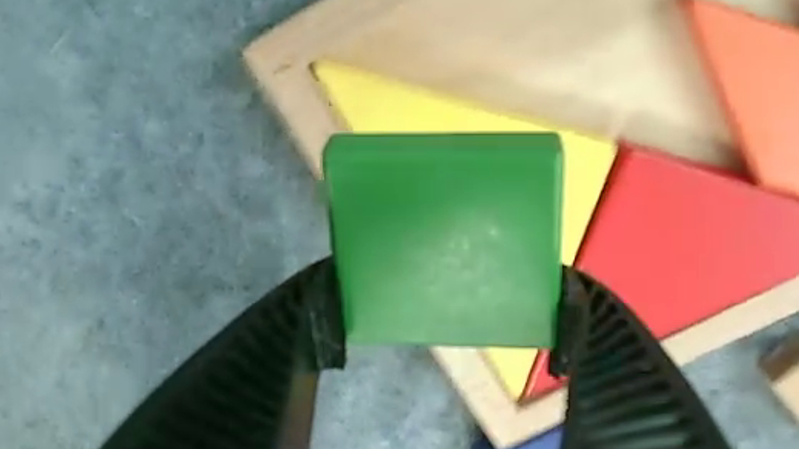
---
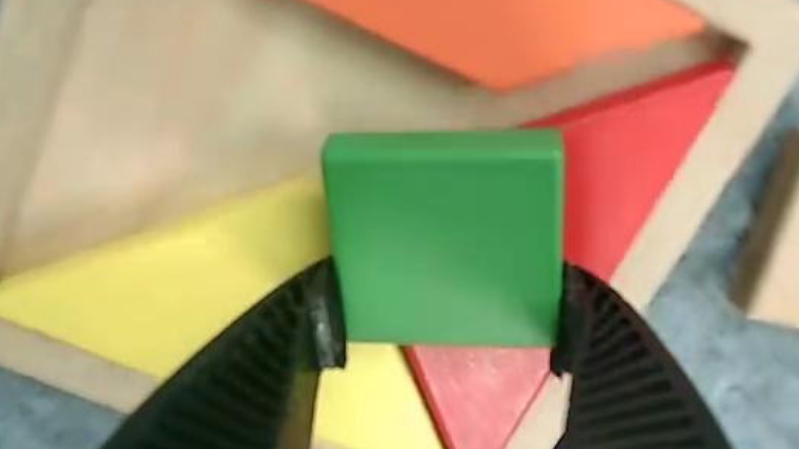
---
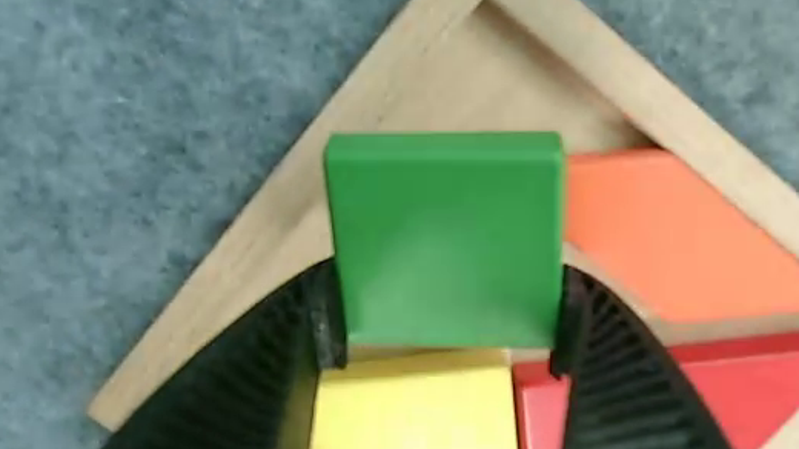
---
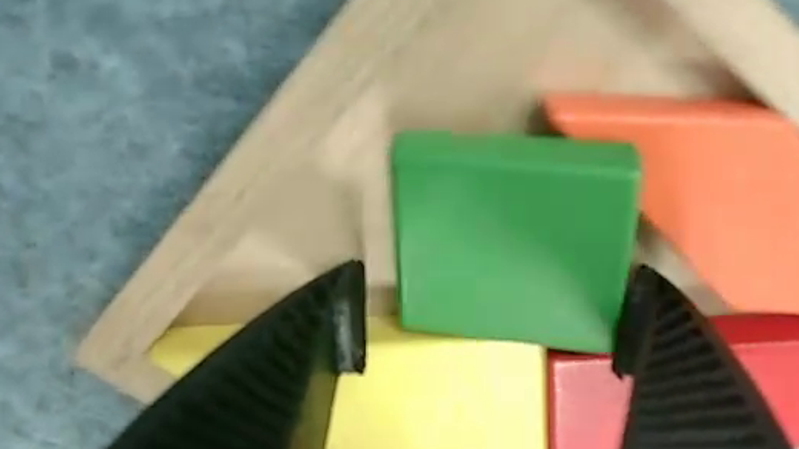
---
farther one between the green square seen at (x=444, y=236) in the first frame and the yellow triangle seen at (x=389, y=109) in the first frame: The yellow triangle.
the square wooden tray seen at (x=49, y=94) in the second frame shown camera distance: 0.119 meters.
